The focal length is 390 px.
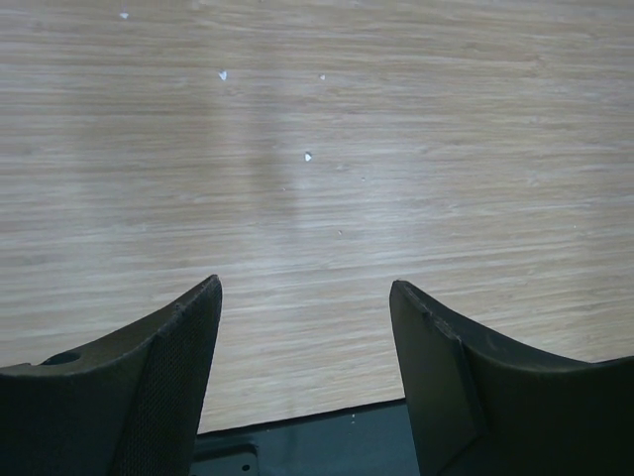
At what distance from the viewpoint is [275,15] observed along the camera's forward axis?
247 millimetres

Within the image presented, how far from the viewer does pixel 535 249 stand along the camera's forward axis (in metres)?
0.342

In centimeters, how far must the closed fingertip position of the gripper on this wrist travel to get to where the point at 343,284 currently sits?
15.8

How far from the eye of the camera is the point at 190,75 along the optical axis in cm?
24.3

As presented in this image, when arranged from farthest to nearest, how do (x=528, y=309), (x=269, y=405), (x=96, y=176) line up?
(x=528, y=309) → (x=269, y=405) → (x=96, y=176)

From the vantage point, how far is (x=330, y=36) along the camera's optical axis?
25.8 cm

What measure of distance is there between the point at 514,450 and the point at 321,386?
273 millimetres

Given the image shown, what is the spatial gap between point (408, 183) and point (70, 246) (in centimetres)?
23.9

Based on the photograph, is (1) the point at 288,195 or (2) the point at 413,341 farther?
(1) the point at 288,195

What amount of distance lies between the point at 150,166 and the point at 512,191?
28.0 cm

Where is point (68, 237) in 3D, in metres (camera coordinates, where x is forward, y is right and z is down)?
(0.249, -0.161, -0.002)

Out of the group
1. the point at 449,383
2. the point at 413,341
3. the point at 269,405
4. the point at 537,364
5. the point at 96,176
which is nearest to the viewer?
the point at 537,364

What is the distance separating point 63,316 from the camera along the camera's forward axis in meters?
0.260

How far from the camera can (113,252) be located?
0.845 feet

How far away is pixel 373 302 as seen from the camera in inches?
12.40

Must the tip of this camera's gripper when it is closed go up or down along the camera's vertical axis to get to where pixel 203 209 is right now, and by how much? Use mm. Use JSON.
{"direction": "up", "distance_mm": 39}

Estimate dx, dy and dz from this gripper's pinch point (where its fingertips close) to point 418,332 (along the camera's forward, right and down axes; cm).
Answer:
(-3.6, 3.3, 0.9)

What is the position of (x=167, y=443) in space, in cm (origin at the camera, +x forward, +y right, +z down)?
(9.3, -3.6, 4.9)

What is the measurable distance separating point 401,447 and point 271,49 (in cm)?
34.9

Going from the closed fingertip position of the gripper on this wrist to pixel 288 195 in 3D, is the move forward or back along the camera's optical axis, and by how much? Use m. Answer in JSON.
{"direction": "forward", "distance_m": 0.128}

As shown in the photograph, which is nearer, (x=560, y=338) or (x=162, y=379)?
(x=162, y=379)

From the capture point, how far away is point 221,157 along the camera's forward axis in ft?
0.851

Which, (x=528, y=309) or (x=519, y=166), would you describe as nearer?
(x=519, y=166)

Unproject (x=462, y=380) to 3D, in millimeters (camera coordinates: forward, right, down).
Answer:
(82, 31, 30)

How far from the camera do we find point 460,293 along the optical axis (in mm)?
333

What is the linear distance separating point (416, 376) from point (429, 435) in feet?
0.054
